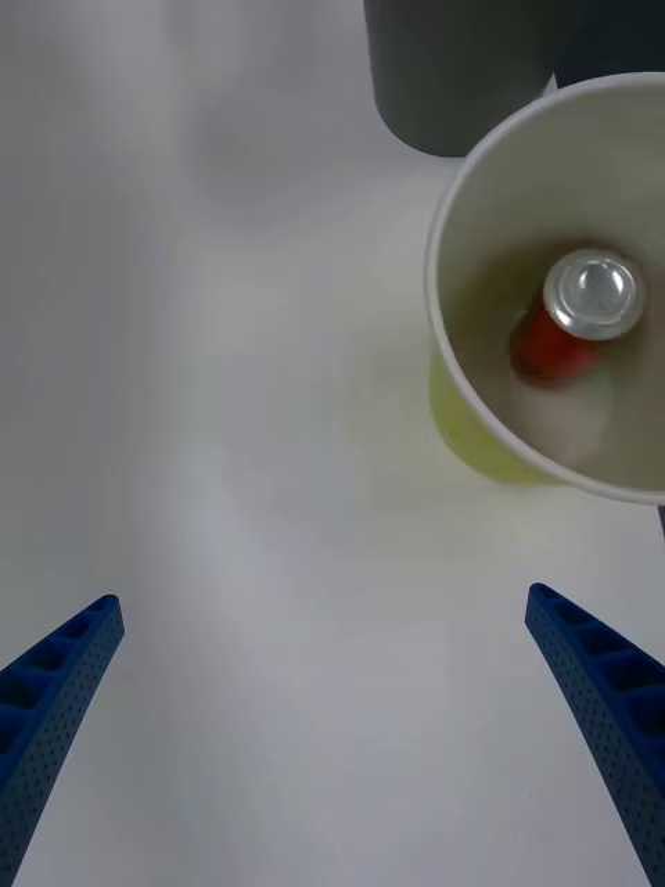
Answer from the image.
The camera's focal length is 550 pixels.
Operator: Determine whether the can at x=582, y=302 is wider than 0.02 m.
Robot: yep
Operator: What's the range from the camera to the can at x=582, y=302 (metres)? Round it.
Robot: The depth is 0.34 m.
